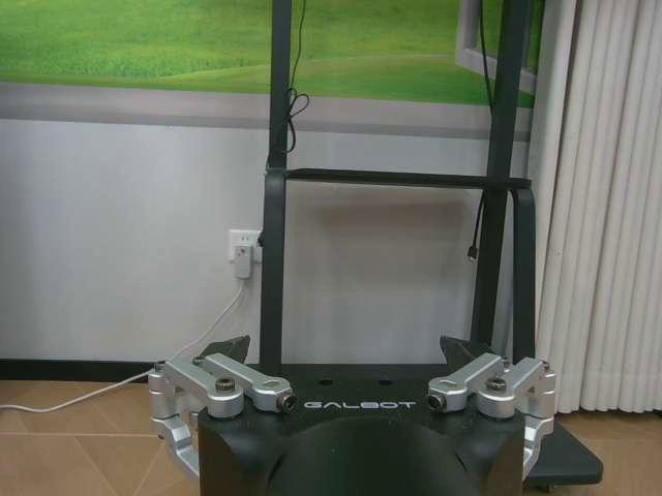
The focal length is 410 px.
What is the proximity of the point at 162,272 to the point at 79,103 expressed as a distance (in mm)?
465

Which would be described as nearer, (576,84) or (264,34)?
(576,84)

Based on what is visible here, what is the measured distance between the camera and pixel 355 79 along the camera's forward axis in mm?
1017

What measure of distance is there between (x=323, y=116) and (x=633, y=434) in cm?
109.3

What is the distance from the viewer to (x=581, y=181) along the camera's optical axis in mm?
934

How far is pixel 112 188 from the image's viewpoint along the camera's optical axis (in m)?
1.03

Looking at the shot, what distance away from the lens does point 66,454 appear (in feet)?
2.71

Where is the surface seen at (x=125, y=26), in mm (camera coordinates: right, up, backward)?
(-483, 544, -973)

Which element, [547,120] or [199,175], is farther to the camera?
[199,175]

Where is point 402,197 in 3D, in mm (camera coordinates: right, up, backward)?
(205, 140, -1072)

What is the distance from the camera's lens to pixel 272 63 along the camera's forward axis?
2.862 ft

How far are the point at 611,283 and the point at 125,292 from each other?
1235 mm

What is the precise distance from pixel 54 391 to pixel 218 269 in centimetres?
52.8

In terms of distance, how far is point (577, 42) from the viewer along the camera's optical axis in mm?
895

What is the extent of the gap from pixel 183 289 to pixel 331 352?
0.44m

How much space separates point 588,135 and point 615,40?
0.686 feet

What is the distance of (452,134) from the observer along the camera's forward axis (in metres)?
1.05

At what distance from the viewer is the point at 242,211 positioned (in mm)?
1057

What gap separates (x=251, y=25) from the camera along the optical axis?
0.99m

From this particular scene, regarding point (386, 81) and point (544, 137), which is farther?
point (386, 81)

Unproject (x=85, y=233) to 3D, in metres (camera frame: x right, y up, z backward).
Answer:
(-0.624, 0.046, -1.049)
